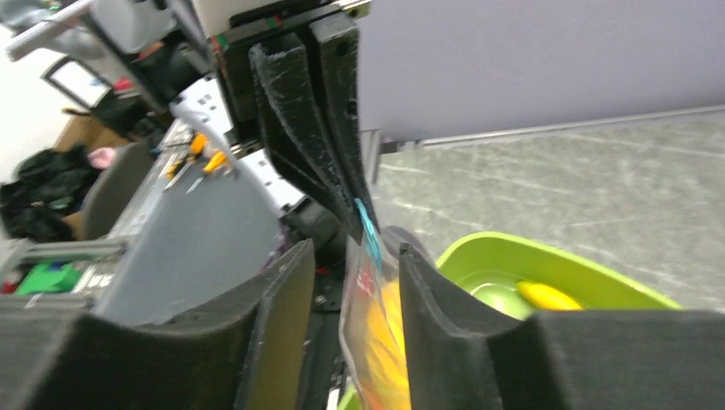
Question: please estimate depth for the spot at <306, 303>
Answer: About 5.0 inches.

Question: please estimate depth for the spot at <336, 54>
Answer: About 6.8 inches.

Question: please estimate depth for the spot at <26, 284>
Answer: About 30.5 inches.

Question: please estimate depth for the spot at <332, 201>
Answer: About 8.8 inches.

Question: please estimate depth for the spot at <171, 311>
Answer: About 24.4 inches.

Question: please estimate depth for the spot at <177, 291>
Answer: About 25.4 inches.

